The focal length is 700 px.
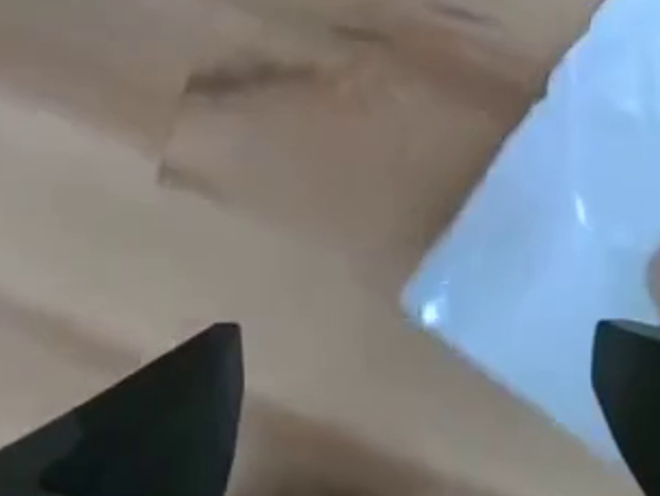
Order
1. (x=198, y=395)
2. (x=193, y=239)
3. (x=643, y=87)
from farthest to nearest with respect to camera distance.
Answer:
(x=193, y=239) > (x=643, y=87) > (x=198, y=395)

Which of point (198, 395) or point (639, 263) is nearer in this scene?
point (198, 395)

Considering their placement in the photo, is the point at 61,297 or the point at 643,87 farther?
the point at 61,297

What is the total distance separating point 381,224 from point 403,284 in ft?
0.05

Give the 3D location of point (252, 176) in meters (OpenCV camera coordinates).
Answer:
(-0.019, -0.017, 0.170)

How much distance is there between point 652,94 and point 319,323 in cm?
9.5

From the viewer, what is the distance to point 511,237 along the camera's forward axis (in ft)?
0.54

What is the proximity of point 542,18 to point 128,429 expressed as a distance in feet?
0.41

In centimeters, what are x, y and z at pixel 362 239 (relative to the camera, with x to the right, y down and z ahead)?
(0.8, -0.2, 17.1)

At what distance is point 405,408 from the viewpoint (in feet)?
0.60

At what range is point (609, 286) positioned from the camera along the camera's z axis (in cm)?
16.6

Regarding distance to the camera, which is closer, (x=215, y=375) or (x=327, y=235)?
(x=215, y=375)

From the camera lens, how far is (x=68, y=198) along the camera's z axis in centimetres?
17.7

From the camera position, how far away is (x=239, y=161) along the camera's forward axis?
169mm

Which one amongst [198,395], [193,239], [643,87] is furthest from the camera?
[193,239]

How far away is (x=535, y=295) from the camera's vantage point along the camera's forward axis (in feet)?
0.56

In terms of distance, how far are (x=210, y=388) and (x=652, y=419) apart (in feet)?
0.18

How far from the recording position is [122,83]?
16.7 cm

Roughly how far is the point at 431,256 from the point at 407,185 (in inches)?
0.72

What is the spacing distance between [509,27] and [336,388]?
0.322ft

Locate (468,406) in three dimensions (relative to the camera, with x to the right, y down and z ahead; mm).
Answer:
(36, 40, 180)

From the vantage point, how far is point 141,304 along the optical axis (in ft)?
0.60

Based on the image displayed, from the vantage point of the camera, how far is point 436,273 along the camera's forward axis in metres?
0.17
